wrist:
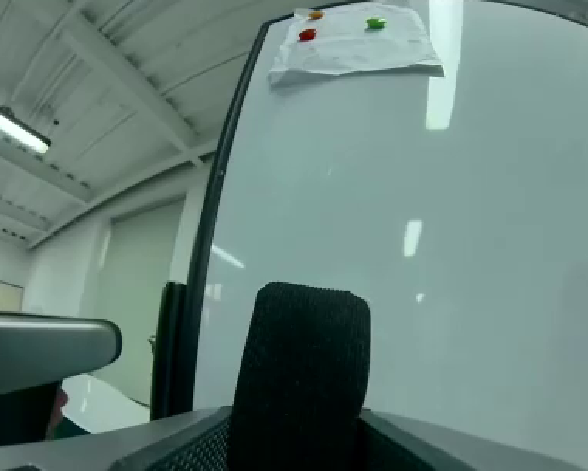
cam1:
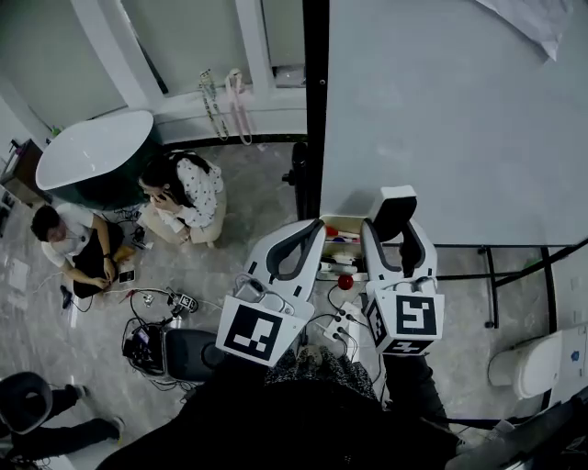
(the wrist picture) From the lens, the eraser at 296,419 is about 7 cm away.
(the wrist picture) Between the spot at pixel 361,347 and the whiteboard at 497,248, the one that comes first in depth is the spot at pixel 361,347.
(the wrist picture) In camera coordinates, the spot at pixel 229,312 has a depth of 17 cm.
